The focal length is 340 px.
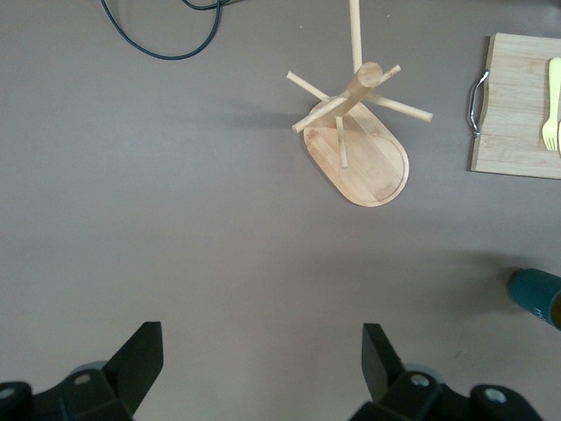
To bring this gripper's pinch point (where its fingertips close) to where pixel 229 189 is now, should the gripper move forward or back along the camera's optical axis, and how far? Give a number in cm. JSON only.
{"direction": "forward", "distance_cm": 46.2}

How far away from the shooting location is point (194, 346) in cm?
65.9

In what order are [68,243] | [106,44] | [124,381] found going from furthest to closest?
1. [68,243]
2. [106,44]
3. [124,381]

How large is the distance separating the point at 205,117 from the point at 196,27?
0.513ft

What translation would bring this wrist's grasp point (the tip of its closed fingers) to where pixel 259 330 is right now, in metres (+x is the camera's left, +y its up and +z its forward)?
(0.035, -0.162, 0.493)

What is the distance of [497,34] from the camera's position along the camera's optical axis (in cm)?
58.9

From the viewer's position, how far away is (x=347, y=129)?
0.608 m

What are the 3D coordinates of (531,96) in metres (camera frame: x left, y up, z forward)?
(-0.442, 0.209, 0.599)

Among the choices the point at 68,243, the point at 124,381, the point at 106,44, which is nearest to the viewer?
the point at 124,381

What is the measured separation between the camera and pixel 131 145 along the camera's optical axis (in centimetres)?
61.5

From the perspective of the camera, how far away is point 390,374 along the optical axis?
11.4 cm

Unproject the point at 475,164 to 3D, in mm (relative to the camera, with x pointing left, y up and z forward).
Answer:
(-350, 91, 614)

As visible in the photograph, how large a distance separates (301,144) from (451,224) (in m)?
0.320

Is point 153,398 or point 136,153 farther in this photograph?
point 153,398

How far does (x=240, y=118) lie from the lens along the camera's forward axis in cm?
61.2

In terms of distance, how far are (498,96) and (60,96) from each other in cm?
78.1

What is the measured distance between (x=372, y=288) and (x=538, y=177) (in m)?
0.373

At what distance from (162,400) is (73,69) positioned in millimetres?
646

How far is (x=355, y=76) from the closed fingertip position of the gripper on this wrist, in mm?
276

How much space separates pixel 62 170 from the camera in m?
0.618

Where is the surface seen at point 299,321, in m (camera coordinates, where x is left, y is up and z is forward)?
(-0.031, -0.207, 0.656)

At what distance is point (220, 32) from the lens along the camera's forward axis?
595 mm

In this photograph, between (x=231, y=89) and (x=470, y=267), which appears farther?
(x=470, y=267)

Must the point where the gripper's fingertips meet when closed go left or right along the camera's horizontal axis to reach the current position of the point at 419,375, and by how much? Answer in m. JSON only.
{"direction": "right", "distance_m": 0.053}

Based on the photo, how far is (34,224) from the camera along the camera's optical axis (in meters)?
0.628

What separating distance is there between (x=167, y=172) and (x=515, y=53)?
654 mm
